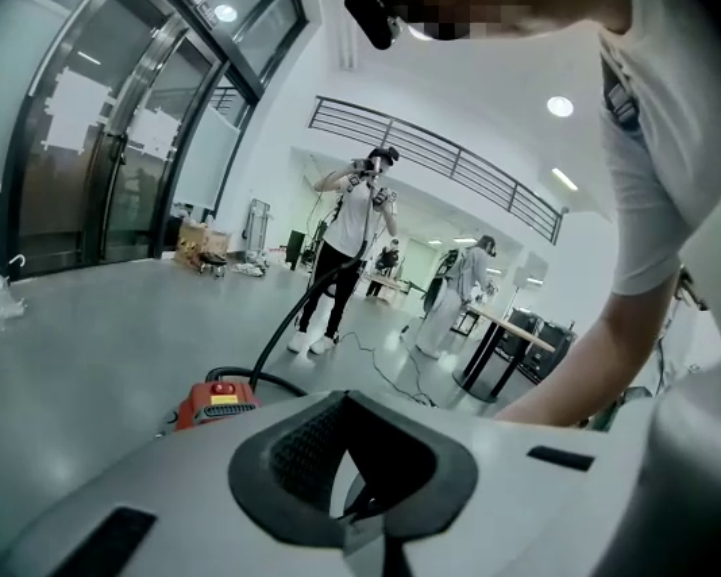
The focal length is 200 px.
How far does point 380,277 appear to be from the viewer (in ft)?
13.409

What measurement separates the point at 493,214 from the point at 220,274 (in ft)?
14.377

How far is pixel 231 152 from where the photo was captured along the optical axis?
2.036 meters

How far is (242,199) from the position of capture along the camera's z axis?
2.321 m

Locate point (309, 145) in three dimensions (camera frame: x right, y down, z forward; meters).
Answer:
(-0.792, -2.380, 2.939)

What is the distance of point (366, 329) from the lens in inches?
92.77

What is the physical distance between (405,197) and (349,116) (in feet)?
5.722

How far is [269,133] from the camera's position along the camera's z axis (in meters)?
2.190

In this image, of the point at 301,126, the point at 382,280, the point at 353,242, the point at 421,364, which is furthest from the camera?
the point at 382,280

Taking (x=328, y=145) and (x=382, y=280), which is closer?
(x=328, y=145)

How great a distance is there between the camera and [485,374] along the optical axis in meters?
2.159

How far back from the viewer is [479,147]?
3022 mm

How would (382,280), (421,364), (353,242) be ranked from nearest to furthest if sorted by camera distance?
(353,242), (421,364), (382,280)

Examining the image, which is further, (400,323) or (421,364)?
(400,323)

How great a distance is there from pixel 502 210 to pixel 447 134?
1.671 meters

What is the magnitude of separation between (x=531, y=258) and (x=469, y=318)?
1.739 metres

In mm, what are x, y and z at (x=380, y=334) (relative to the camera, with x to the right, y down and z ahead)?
(234, 539, 2355)

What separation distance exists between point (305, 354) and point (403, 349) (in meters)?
1.157

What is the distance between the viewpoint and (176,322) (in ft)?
3.463

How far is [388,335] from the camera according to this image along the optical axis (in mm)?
2393

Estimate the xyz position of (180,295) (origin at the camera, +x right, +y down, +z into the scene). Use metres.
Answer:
(-1.512, 0.038, 1.350)

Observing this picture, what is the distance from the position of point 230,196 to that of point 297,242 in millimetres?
1959

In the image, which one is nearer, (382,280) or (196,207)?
(196,207)
